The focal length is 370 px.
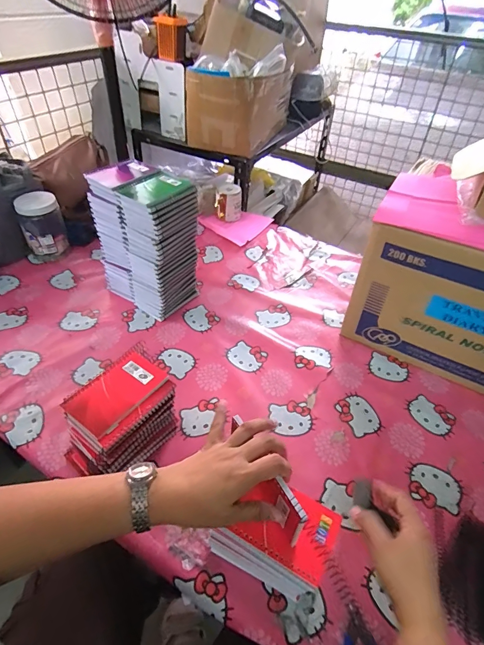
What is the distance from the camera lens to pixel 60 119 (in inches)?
44.56

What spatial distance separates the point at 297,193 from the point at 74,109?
879 millimetres

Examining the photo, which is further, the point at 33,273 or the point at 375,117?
the point at 375,117

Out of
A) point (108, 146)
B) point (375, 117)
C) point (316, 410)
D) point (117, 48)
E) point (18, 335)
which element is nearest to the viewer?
point (316, 410)

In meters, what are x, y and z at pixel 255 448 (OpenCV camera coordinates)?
(0.014, 0.133, 0.391)

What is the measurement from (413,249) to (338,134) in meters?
1.397

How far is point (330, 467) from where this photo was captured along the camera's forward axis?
0.614m

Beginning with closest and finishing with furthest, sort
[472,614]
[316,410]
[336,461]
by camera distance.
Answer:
[472,614] < [336,461] < [316,410]

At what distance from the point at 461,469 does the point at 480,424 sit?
0.368ft

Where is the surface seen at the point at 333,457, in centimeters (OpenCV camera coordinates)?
(15.5, 22.9, 62.7)

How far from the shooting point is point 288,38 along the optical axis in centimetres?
106.8

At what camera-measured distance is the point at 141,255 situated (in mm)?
756

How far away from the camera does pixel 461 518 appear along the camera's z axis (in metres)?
0.560

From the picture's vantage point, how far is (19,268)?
97.0cm

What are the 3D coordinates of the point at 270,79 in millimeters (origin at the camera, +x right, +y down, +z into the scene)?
(84, -719, 1095)

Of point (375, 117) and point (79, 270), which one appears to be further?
point (375, 117)

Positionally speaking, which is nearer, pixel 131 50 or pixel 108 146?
pixel 131 50

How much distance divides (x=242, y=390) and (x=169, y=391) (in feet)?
0.667

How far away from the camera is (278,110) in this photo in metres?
1.250

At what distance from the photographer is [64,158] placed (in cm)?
107.6

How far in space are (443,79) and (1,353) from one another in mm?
1792

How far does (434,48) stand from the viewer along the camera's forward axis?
4.595 ft

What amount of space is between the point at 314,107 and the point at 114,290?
3.673 feet
